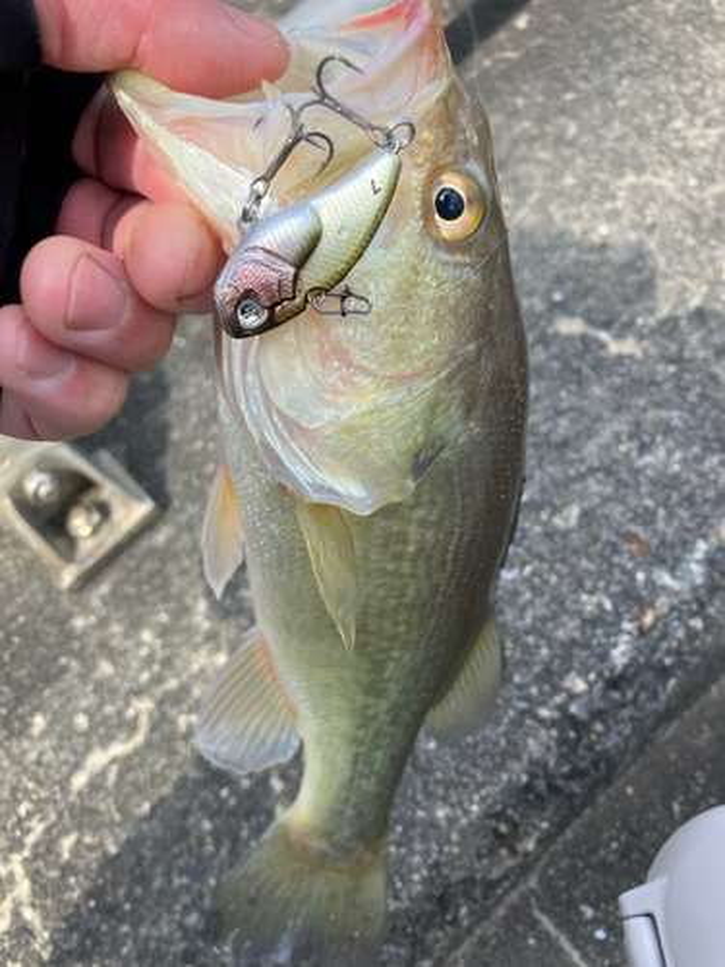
Okay, and how long is the fishing lure at (310, 229)?
[a] 56 millimeters [b] 103 millimeters
[a] 56 millimeters
Camera-to-fishing lure at (310, 229) range?
[a] 87 millimeters [b] 42 millimeters [c] 181 millimeters [d] 20 millimeters
[c] 181 millimeters
